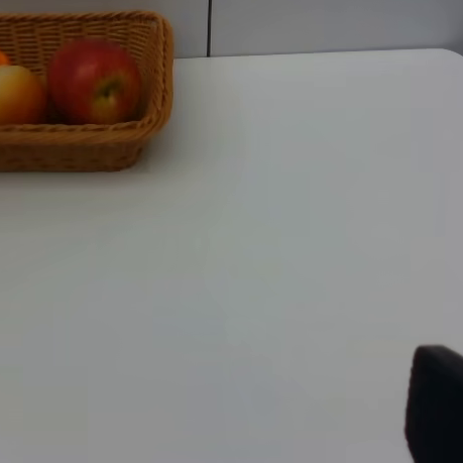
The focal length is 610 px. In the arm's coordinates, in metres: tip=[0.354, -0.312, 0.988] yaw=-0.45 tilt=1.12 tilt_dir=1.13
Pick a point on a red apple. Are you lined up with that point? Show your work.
Red apple: pixel (95, 77)
Going straight down, the gripper lands: below the image
Gap right in the image ≈ -0.055 m
Gap up in the image ≈ 0.388 m
Image right, in the arm's axes = (cos(yaw), sin(yaw)) = (cos(-0.45), sin(-0.45)) = (0.900, -0.435)
Image up, in the arm's axes = (-sin(yaw), cos(yaw)) = (0.435, 0.900)
Move = gap right × image right + gap up × image up = -0.055 × (0.900, -0.435) + 0.388 × (0.435, 0.900) = (0.119, 0.373) m
Goal = tip + move = (0.354, -0.312) + (0.119, 0.373) = (0.473, 0.061) m
Distance to move = √(0.119² + 0.373²) = 0.392 m
Lined up (within 0.02 m)? 0.392 ≥ 0.02, so no
